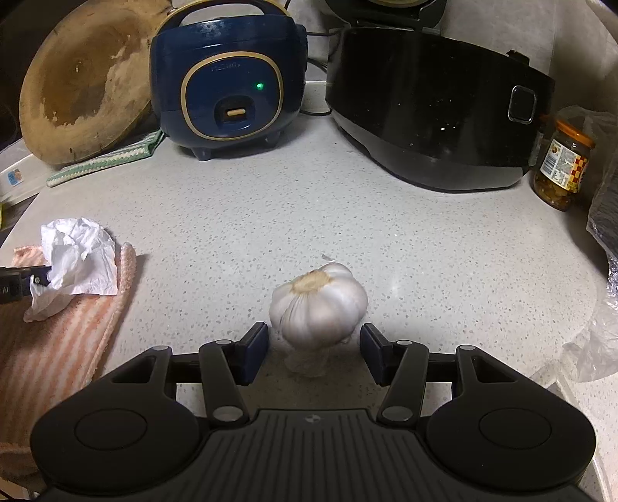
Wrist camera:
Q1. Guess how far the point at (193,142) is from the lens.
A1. 32.8 cm

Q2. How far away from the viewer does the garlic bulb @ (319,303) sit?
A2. 12.5 cm

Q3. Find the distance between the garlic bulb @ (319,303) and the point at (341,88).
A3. 35.1 cm

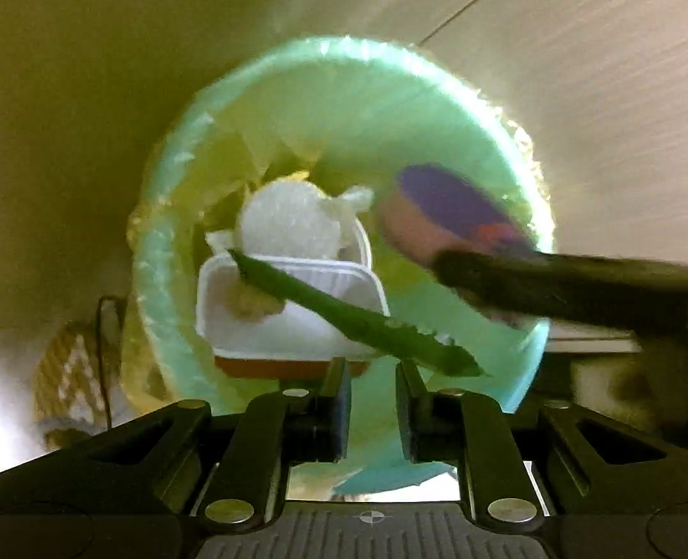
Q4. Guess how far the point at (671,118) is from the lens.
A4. 25.1 cm

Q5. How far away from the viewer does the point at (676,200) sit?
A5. 28.4 cm

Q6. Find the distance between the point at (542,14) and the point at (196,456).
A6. 32.2 cm

